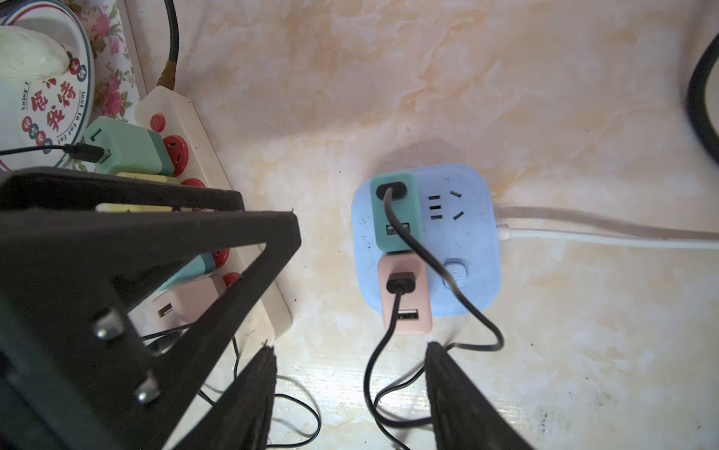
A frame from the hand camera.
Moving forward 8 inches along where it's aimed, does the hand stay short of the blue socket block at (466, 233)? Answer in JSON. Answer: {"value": false}
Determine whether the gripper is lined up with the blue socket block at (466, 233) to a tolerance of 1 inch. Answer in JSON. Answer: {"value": false}
